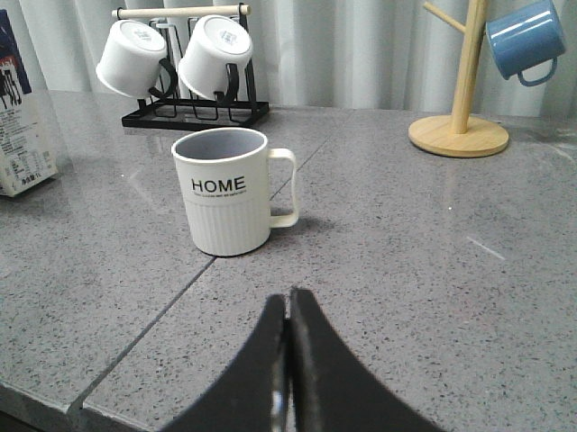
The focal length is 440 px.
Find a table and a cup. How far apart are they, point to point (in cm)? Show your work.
Table: pixel (433, 252), depth ≈ 38.9 cm
Cup: pixel (225, 191), depth ≈ 36.5 cm
Offset in the image plane ≈ 18.6 cm
Depth offset = 38.9 − 36.5 = 2.4 cm
Distance = √(offset in the image plane² + depth offset²) = √(18.6² + 2.4²) = 18.8 cm
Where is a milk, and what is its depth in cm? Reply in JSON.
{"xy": [25, 126], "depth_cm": 51.6}
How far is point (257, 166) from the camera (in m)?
0.370
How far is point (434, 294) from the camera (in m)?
0.340
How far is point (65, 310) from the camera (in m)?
0.350
